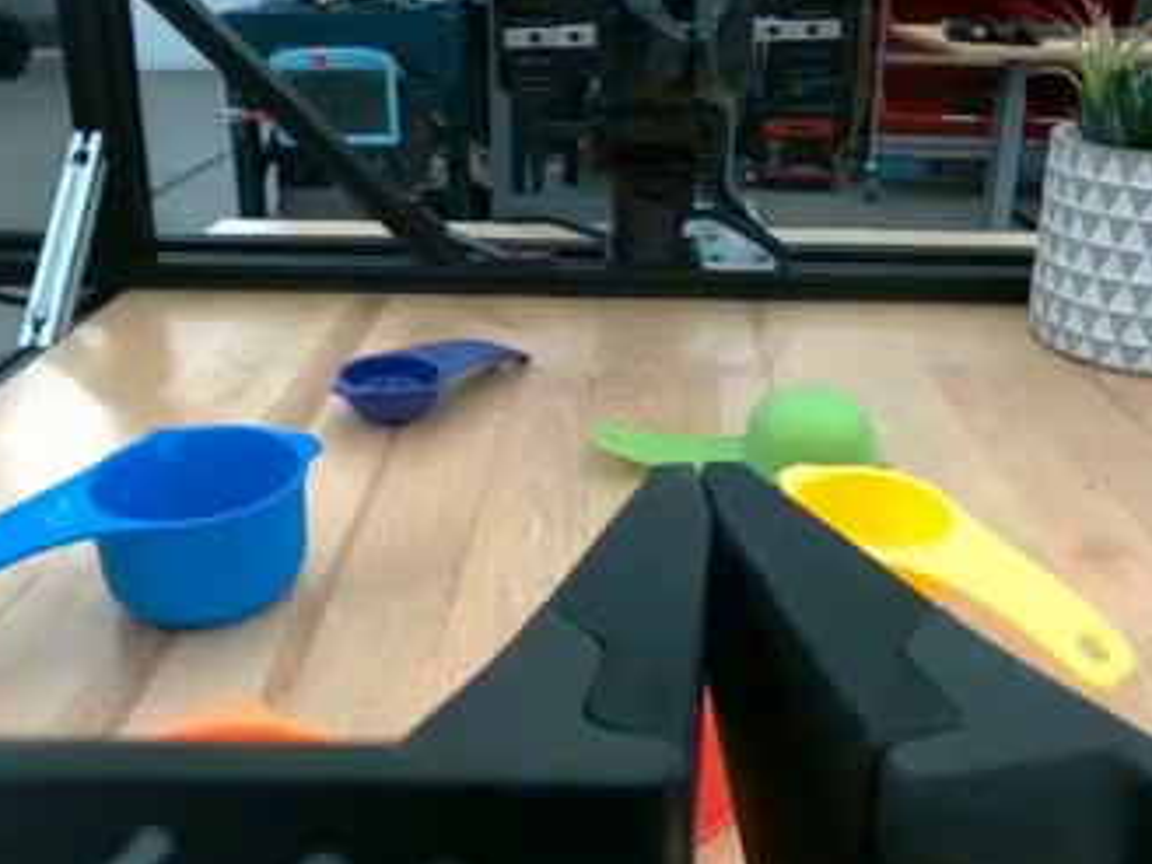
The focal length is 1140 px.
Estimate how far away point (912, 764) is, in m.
0.056
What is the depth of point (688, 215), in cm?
75.6
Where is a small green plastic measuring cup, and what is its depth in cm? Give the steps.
Pixel: (807, 425)
Endpoints: (617, 454), (870, 422)
Apparent size = √((870 - 617)² + (454 - 422)²) = 255 px
Real size ≈ 11.5 cm
Distance = focal length × real size / apparent size = 1140 × 11.5 / 255 = 51.4 cm
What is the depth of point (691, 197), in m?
0.755
